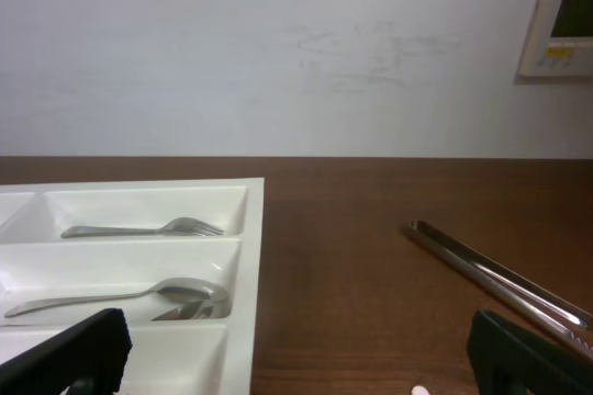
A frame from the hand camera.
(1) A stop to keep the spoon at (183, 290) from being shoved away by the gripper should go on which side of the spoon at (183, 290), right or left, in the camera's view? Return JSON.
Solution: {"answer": "left"}
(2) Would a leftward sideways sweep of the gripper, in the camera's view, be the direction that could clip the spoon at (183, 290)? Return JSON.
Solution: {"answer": "yes"}
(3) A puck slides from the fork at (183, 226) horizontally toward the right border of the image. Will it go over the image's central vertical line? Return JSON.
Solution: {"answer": "yes"}
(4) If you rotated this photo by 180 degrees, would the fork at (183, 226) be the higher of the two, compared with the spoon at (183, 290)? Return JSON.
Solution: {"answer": "no"}
